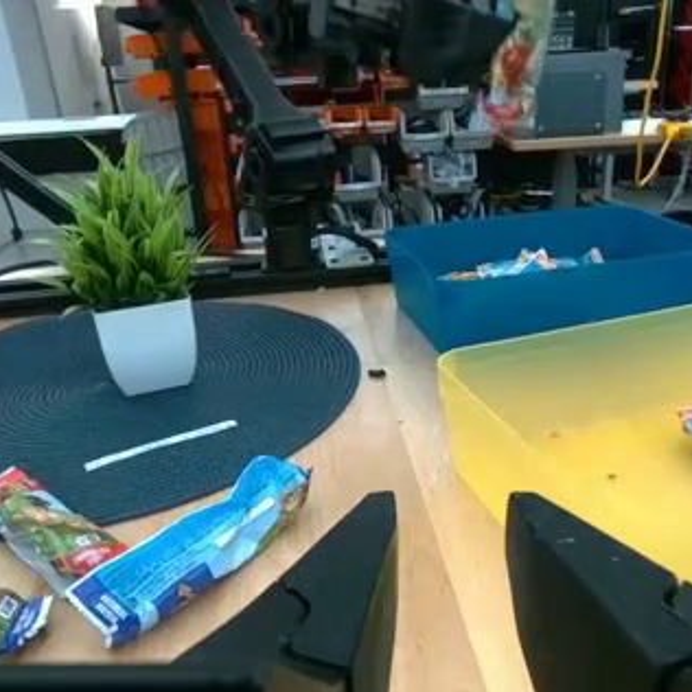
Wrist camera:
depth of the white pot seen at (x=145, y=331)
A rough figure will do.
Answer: 48 centimeters
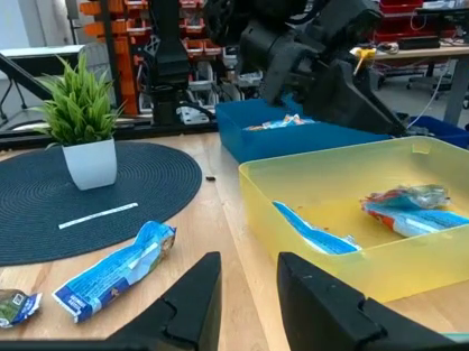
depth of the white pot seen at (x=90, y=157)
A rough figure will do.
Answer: 48 centimeters
